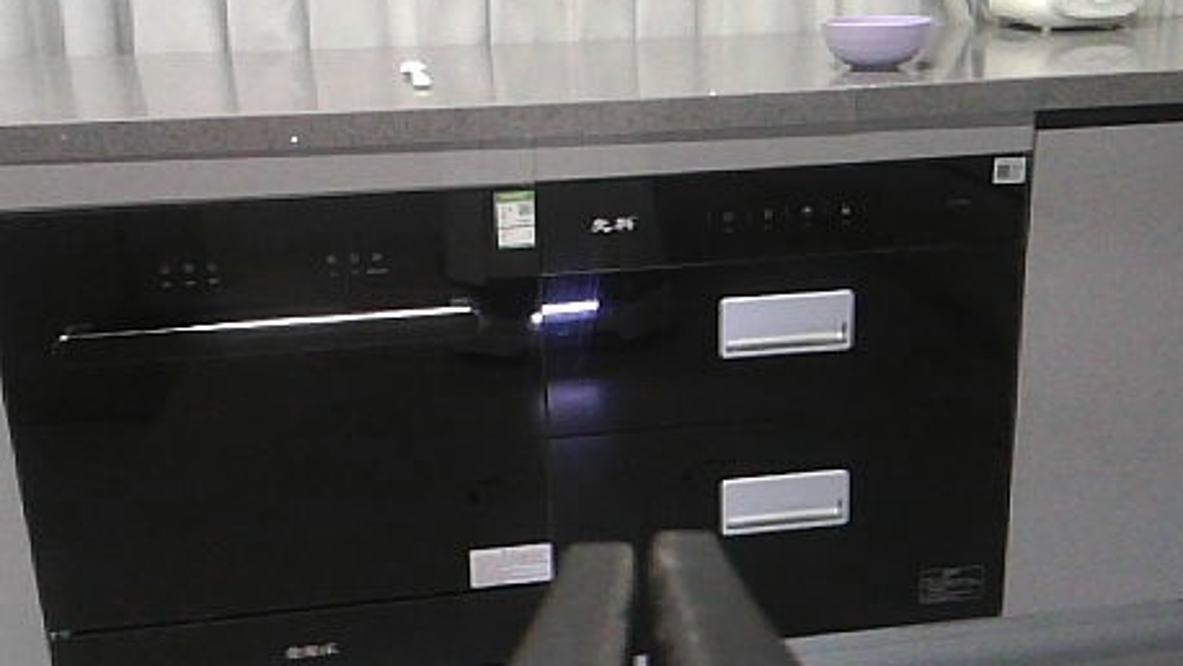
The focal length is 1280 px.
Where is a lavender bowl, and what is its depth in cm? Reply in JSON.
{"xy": [864, 40], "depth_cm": 151.2}
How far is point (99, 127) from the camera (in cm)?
131.8
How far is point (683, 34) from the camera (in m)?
2.000
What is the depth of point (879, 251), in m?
1.506
